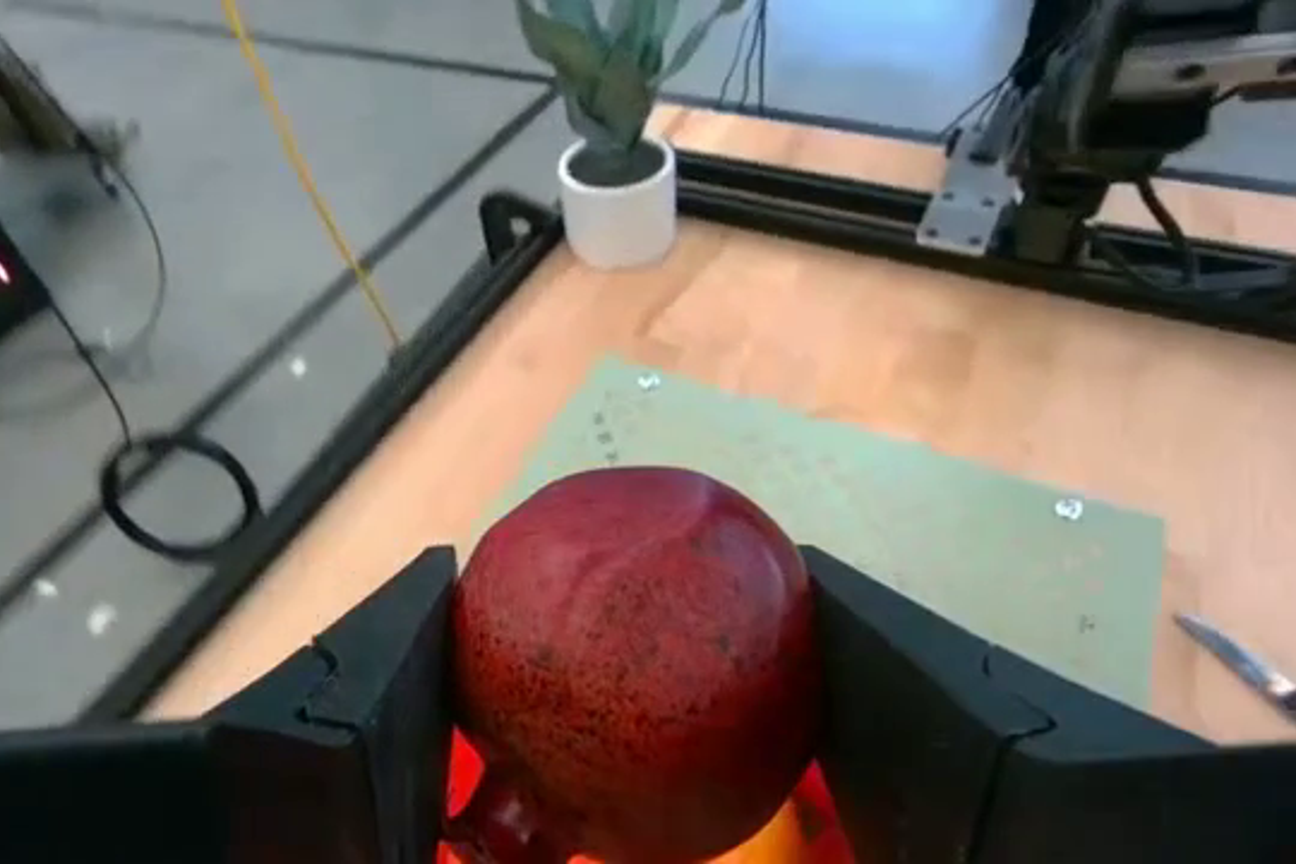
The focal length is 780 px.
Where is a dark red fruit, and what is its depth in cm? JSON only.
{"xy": [634, 663], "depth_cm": 8.2}
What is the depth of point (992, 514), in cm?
29.3
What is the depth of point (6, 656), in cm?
158.7
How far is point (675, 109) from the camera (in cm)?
84.6
